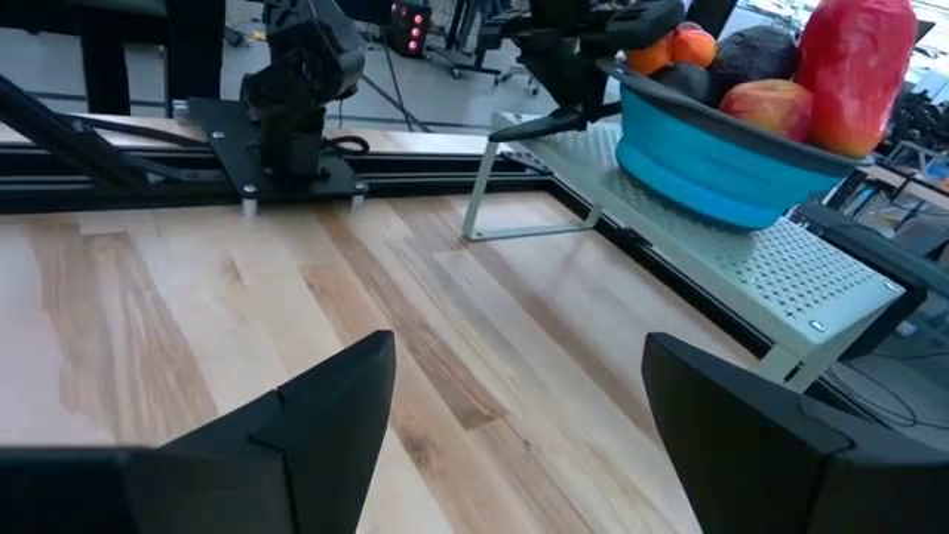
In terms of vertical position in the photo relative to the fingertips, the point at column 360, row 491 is further down.
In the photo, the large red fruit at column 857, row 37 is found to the right of the gripper.
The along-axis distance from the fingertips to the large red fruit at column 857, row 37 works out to 24.6 cm.
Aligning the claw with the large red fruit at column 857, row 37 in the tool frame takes 23.5 cm right and 8.8 cm up.
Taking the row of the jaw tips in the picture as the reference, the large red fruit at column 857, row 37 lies above it.
